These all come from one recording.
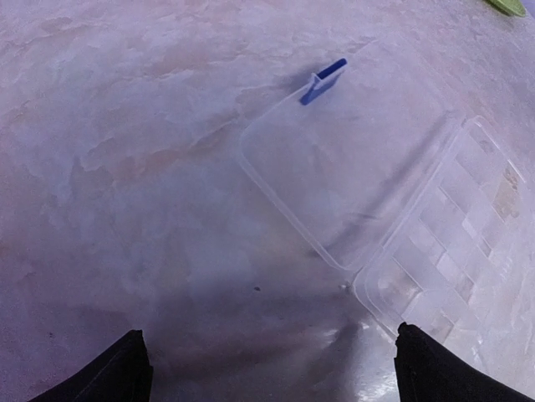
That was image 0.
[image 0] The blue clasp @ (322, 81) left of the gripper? No
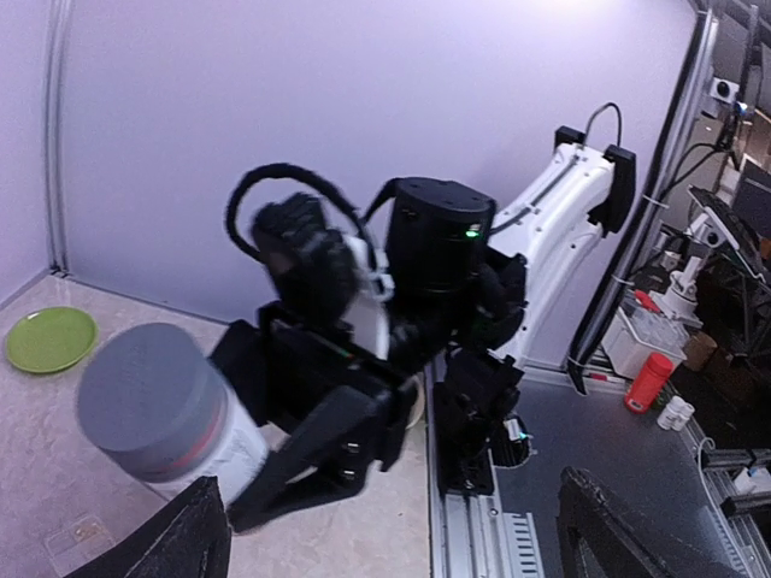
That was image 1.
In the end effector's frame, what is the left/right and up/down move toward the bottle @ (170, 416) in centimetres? Relative to where the gripper currently aims, the bottle @ (170, 416) lies 6.4 centimeters to the left and 0.5 centimeters up.
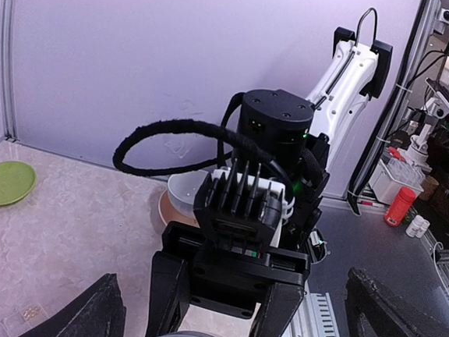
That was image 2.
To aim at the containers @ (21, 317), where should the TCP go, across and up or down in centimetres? To face the containers @ (21, 317) head-on, the hand should translate 29.6 centimeters to the left and 23.4 centimeters down.
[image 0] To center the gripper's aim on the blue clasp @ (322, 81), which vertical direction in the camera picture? From the wrist cam's viewpoint, getting the tool on the blue clasp @ (322, 81) means going up.
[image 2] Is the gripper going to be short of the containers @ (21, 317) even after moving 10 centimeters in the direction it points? No
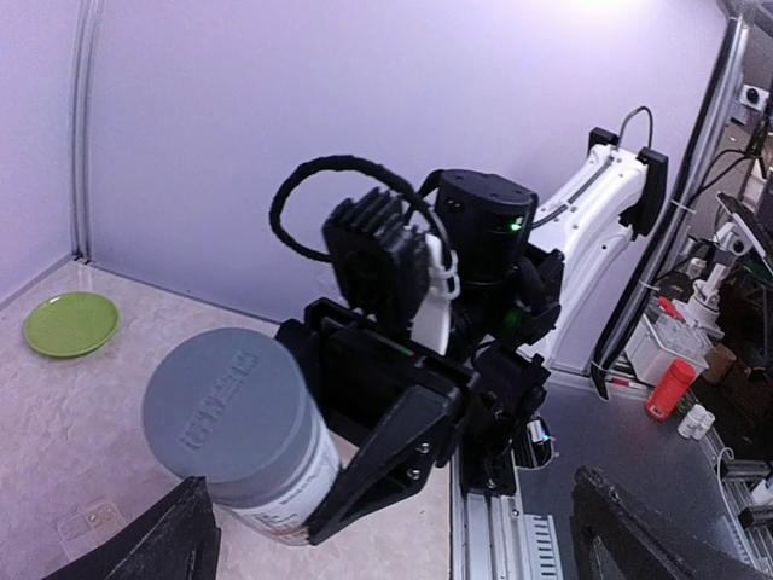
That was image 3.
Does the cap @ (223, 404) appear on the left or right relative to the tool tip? The cap @ (223, 404) is positioned to the gripper's left.
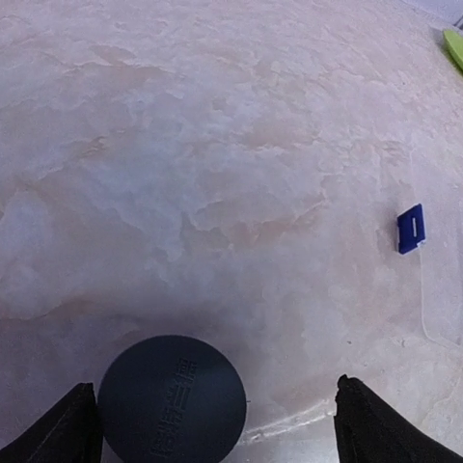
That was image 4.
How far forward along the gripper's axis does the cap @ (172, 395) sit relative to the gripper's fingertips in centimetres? Depth-wise, along the approach, the cap @ (172, 395) lies in front of the fingers by 0.6 centimeters.
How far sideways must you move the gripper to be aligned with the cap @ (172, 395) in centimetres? To line the gripper up with the cap @ (172, 395), it needs to move 1.5 centimeters to the left.
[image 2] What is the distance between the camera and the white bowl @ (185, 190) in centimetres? The distance from the camera to the white bowl @ (185, 190) is 51.3 centimeters.
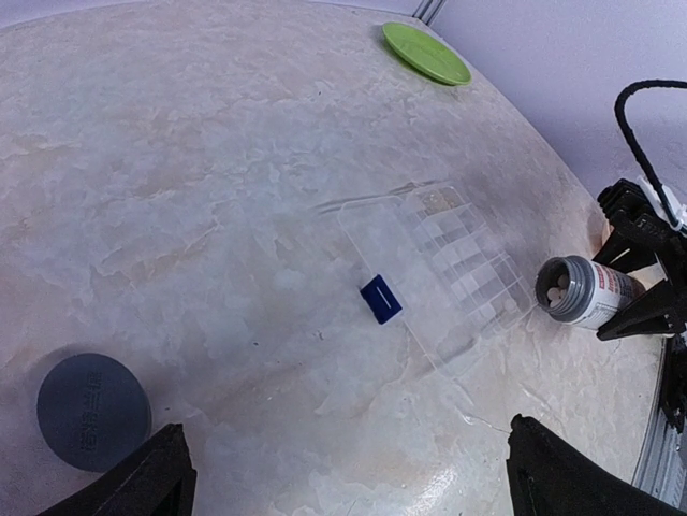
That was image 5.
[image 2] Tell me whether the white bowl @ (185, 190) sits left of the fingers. Yes
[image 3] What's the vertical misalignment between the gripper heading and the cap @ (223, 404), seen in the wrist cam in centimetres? The tool-frame vertical offset from the gripper line to the cap @ (223, 404) comes out to 0.9 centimeters up.
